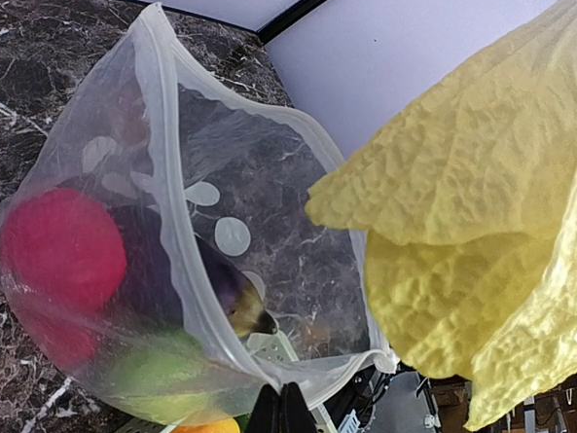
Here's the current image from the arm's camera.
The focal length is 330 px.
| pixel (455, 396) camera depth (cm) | 270.6 |
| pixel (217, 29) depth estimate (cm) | 59.6 |
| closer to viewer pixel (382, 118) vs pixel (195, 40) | pixel (195, 40) |
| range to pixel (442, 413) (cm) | 271.9 |
